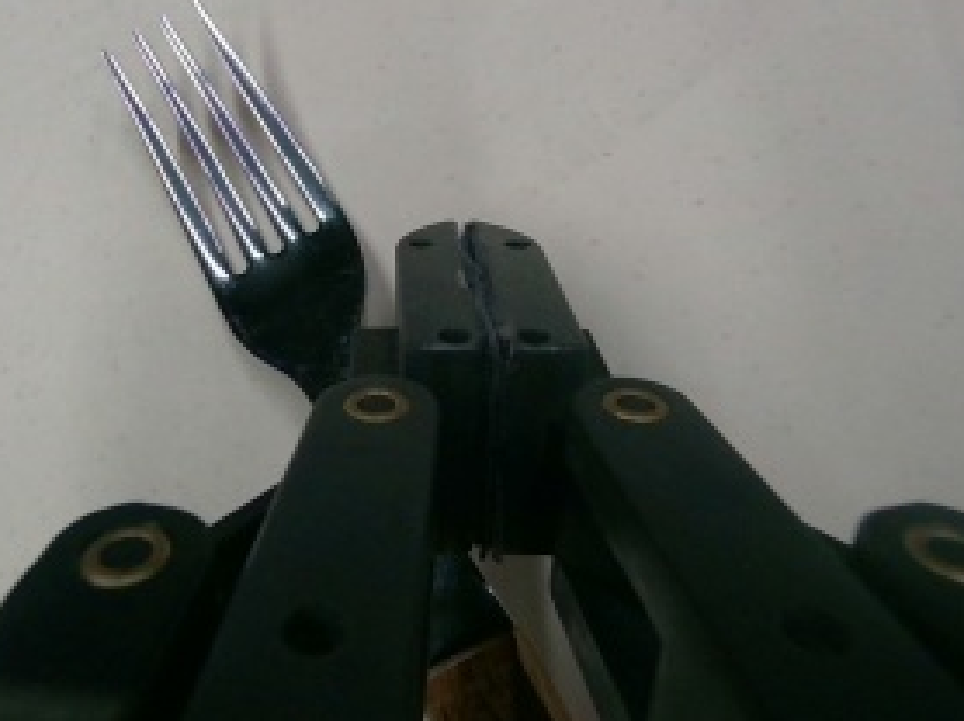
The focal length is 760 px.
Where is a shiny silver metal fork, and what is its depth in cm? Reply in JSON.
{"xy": [282, 268], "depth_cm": 11.9}
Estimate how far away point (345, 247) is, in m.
0.118
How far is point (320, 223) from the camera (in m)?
0.120
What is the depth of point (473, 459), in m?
0.084
